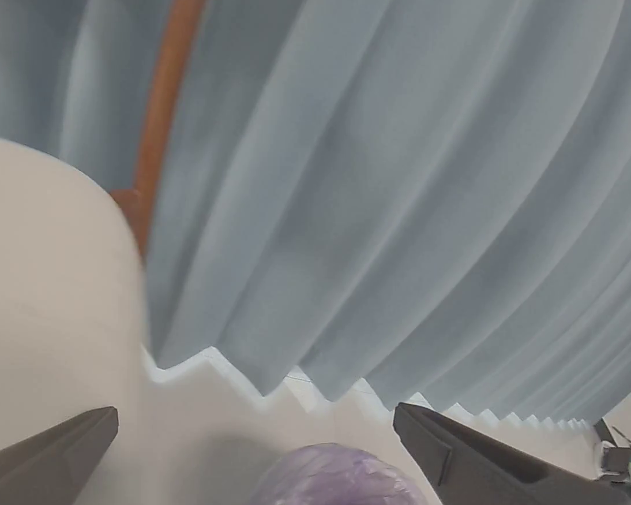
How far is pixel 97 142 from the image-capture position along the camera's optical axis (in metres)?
0.273

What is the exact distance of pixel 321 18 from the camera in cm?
26.0

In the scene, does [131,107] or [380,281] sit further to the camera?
[380,281]

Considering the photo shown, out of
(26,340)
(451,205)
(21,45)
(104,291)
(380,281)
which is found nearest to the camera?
(26,340)

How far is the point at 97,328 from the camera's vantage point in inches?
3.78

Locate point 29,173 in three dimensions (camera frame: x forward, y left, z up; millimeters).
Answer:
(140, 188, 57)

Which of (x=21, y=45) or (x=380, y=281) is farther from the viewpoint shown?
(x=380, y=281)

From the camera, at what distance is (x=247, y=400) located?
57.2 cm

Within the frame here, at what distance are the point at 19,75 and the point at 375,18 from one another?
0.446 metres

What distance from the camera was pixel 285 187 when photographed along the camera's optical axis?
41.3cm

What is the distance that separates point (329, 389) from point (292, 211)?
1.387 feet

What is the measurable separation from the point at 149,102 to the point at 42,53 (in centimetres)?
21.8

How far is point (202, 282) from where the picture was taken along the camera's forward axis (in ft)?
1.343

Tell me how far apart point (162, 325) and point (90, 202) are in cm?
37.1

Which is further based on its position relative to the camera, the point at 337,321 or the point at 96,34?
the point at 337,321

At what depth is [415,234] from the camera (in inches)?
19.31

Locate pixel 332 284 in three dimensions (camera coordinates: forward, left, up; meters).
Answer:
(0.449, -0.026, -0.047)

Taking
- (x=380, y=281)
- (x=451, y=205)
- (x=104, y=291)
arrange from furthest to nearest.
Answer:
(x=380, y=281) > (x=451, y=205) > (x=104, y=291)

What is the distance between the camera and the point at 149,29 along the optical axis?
234 millimetres

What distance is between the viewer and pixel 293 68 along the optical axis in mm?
282

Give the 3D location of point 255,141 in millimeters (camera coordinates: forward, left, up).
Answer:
(313, 63, 122)

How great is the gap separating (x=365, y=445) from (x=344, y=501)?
1.132 ft

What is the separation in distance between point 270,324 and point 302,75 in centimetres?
39.6
